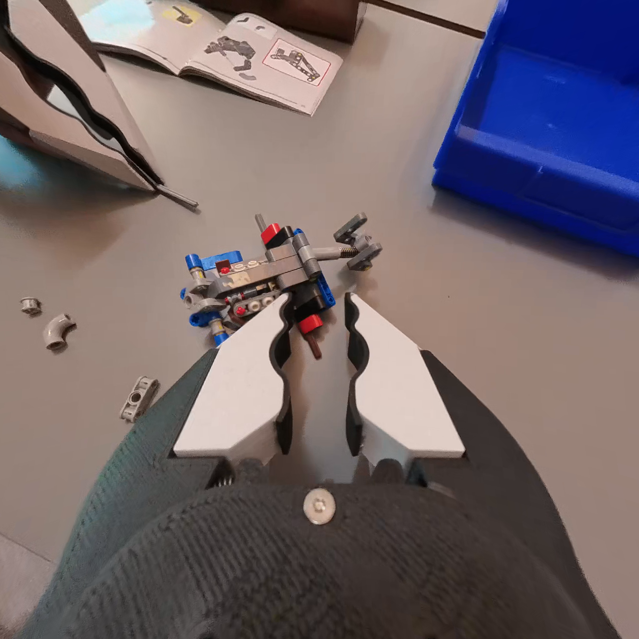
Measured point to point, the spot at (282, 48) and the brown axle seen at (315, 346) are 12.4 inches apart.
In terms of distance to the camera, between the rod seen at (179, 198) and the blue bin seen at (553, 138) the larger belongs to the blue bin.
In this image, the depth of the brown axle seen at (315, 346) is roughly 6.4 inches.
Of the pair the spot at (459, 303) and the spot at (282, 48), the one farther out is the spot at (282, 48).
Taking depth into account, the rod seen at (179, 198) and the blue bin seen at (553, 138) are 13.5 inches apart.
As far as I can tell, the spot at (208, 342) is 6.4 inches from the camera.
Along the camera's viewing axis, the spot at (38, 421) is 5.5 inches out.
The z-distance from the camera to the spot at (248, 91) is 9.7 inches.
